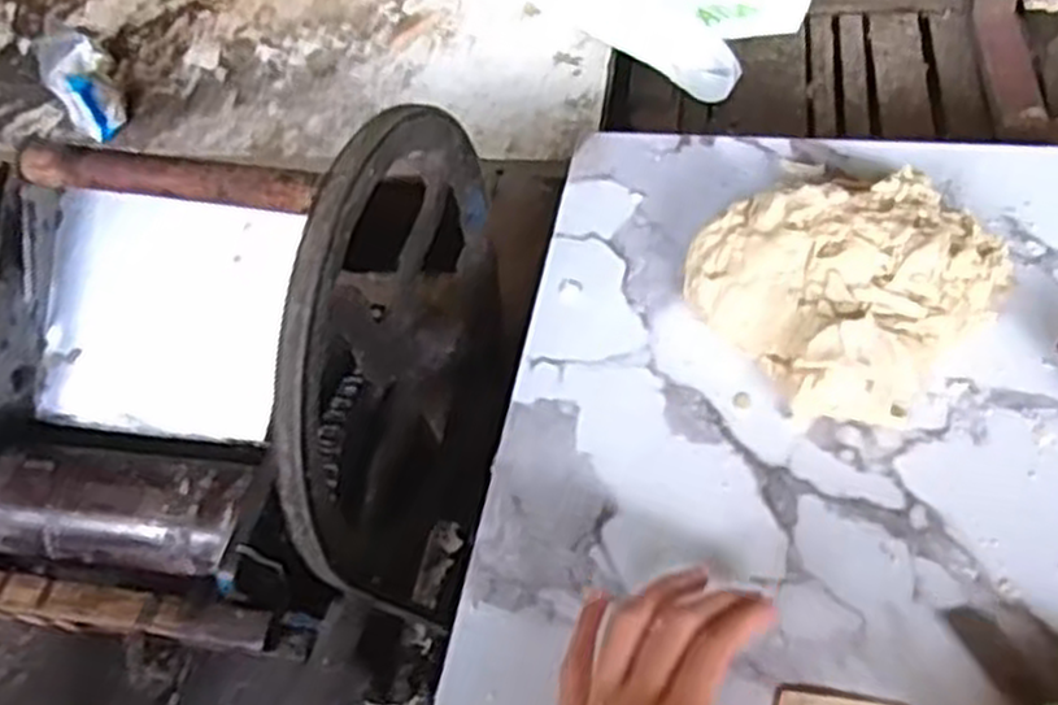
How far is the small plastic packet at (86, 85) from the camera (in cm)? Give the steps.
Edge pixels: (45, 33), (118, 132)
Physical size ≈ 12.1 cm
Size in pixels = √((118 - 45)² + (132 - 33)²) = 123 px
Focal length ≈ 990 px
Distance = focal length × physical size / size in pixels = 990 × 12.1 / 123 = 97.4 cm
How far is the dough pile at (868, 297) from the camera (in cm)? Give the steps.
Edge pixels: (712, 219), (923, 398)
Physical size ≈ 14.9 cm
Size in pixels = √((923 - 712)² + (398 - 219)²) = 277 px
Distance = focal length × physical size / size in pixels = 990 × 14.9 / 277 = 53.3 cm
